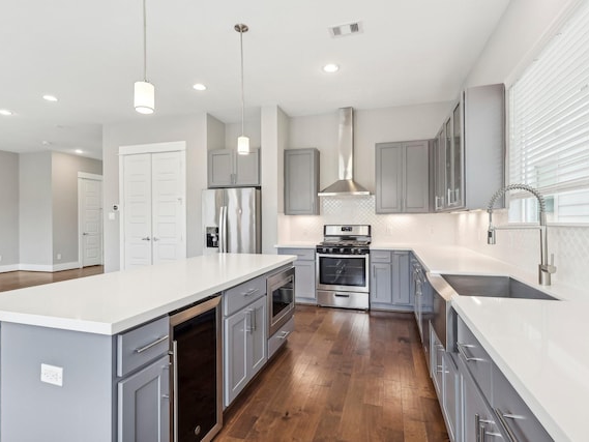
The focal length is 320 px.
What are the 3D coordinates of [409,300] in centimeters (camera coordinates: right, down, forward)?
(149, 104, 423)

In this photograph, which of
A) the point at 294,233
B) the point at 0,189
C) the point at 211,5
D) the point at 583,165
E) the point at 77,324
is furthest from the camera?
the point at 0,189

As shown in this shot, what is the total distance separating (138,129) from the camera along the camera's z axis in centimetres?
537

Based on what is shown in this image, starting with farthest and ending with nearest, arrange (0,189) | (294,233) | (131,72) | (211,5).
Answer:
1. (0,189)
2. (294,233)
3. (131,72)
4. (211,5)

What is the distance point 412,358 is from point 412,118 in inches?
134

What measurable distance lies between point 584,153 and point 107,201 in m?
6.04

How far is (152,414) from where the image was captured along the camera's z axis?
133cm

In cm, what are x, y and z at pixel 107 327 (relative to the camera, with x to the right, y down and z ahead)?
(-65, 37, 113)

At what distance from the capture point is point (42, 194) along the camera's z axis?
763 centimetres

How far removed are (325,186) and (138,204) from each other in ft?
10.1

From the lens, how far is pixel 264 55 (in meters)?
3.30

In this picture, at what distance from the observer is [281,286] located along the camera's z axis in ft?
9.17

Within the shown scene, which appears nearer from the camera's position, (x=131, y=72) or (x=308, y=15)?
(x=308, y=15)

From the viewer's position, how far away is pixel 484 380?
3.43ft

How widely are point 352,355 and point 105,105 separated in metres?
4.69

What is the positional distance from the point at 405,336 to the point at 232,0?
3486 mm

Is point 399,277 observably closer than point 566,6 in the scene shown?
No

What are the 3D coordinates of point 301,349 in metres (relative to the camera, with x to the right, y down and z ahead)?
(0.07, 1.23, 3.11)

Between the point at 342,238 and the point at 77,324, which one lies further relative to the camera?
the point at 342,238

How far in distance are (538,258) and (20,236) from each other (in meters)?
10.1

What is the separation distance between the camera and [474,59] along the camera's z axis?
11.2 ft

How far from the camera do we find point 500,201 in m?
2.59

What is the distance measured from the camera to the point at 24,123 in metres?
5.54
